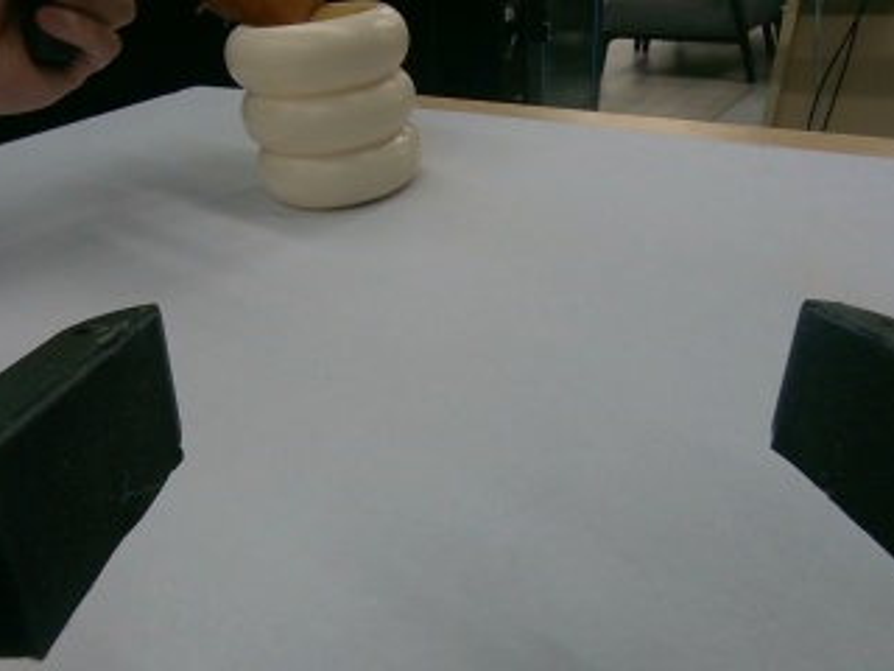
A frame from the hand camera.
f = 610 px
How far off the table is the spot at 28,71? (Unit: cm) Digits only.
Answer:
9.3
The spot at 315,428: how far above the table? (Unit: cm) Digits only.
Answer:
0.0
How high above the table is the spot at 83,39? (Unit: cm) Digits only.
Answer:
10.4
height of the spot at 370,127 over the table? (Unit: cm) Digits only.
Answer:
4.5
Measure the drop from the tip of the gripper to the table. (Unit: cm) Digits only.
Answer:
6.8
